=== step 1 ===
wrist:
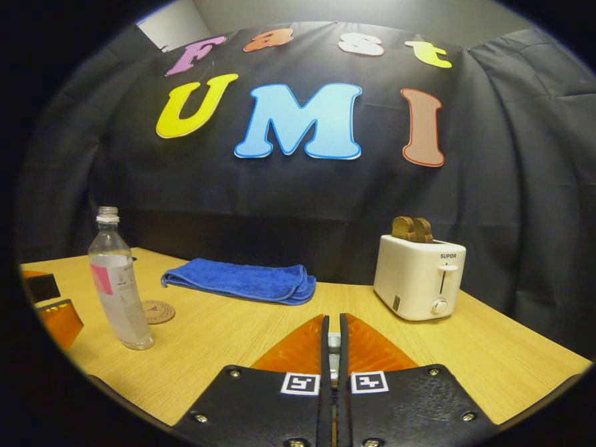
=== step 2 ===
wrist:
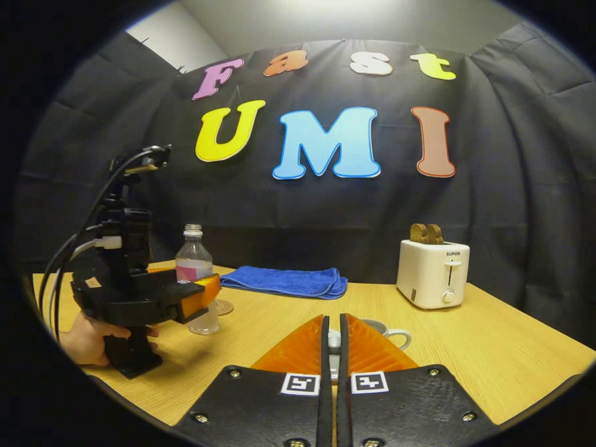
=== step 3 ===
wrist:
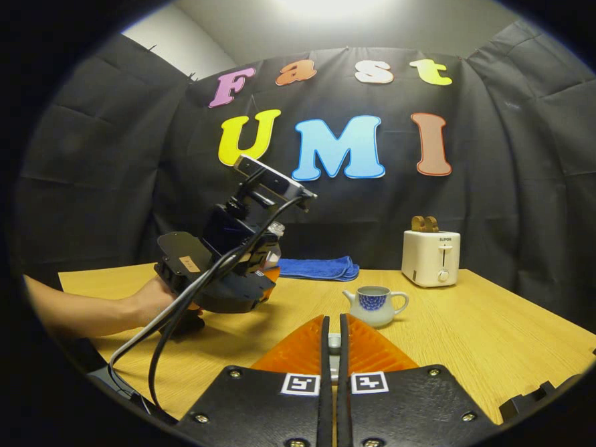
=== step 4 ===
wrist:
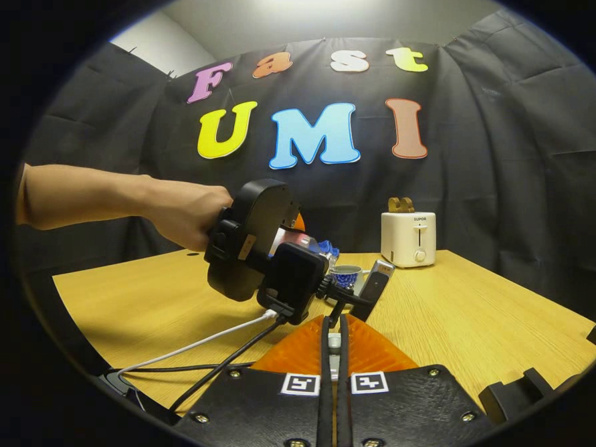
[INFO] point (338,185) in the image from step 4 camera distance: 75.2 centimetres
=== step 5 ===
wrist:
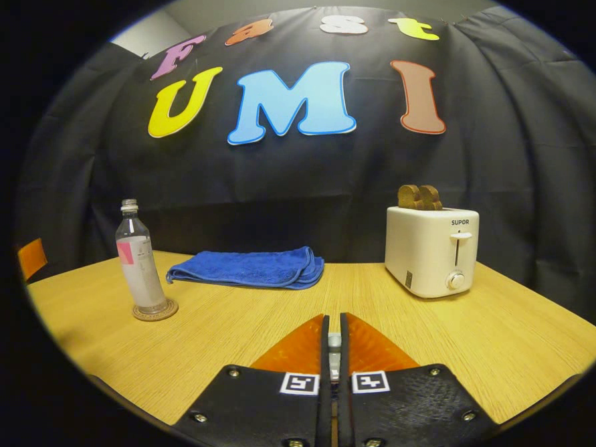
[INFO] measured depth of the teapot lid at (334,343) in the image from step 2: 9.7 centimetres
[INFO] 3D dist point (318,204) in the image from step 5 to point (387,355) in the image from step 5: 46.2 centimetres
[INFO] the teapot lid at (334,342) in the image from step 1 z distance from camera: 9.8 centimetres
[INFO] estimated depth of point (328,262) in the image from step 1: 55.4 centimetres
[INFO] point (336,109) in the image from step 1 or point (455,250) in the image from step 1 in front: Point (455,250) in the image from step 1
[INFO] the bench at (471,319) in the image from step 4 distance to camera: 19.5 centimetres
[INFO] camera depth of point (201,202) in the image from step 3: 89.2 centimetres
